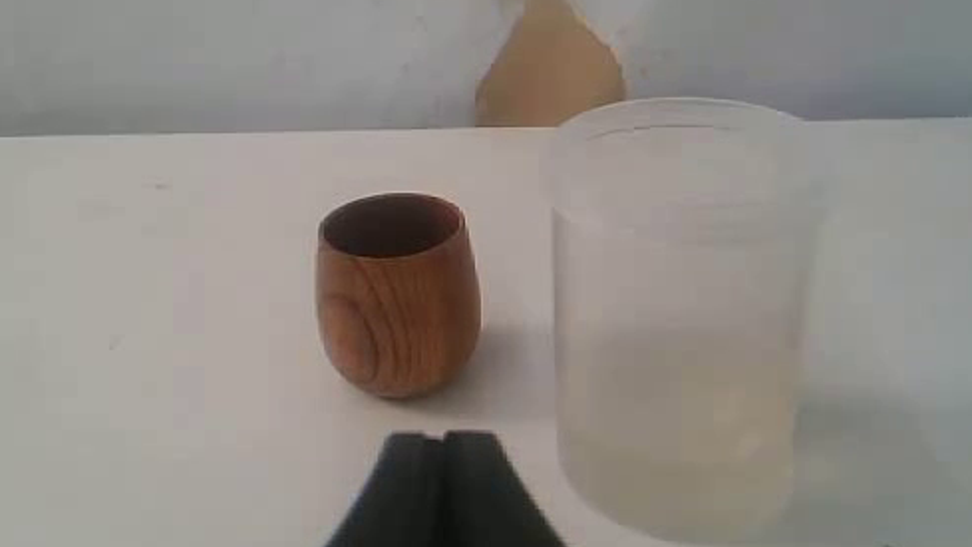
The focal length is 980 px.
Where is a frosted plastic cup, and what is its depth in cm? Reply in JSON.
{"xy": [686, 199], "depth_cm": 32.5}
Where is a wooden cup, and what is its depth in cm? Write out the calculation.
Location: (398, 291)
Endpoints: (398, 193), (398, 396)
Apparent size = 396 - 193 = 203 px
Physical size ~ 9.2 cm
Distance = focal length * physical size / apparent size = 980 * 9.2 / 203 = 44.4 cm
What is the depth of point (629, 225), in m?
0.312
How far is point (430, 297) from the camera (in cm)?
40.8
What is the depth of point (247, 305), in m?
0.520
